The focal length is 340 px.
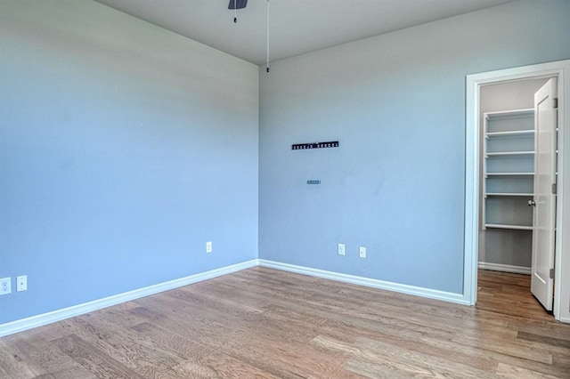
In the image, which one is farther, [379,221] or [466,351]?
[379,221]

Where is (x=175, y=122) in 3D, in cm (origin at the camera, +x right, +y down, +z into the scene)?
(-118, -72, 363)

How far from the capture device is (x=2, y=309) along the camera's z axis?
97.7 inches

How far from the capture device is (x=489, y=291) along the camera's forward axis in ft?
11.7

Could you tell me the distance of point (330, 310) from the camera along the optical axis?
2996 millimetres

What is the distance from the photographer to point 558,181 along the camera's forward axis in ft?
9.06

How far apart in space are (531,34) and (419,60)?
91 centimetres

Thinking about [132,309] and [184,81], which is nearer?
[132,309]

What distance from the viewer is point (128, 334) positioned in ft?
8.21

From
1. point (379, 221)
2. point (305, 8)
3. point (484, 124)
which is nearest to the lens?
point (305, 8)

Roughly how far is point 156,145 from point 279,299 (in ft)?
6.54

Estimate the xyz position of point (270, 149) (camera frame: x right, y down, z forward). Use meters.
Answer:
(-0.20, -0.55, 4.57)

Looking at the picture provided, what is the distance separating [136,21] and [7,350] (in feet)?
9.57

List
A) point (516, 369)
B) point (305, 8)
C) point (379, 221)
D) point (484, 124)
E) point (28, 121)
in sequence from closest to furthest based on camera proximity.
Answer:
point (516, 369)
point (28, 121)
point (305, 8)
point (379, 221)
point (484, 124)

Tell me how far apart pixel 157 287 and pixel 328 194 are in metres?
2.14

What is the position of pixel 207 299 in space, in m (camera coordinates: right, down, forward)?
(-0.76, 1.07, 3.28)

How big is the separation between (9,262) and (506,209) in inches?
213

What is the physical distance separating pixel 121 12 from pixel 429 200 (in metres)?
3.45

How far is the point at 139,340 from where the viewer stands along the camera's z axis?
242 centimetres

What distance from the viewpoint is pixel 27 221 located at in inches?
102

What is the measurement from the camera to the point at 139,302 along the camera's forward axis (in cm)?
321

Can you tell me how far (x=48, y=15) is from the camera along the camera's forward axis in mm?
2678
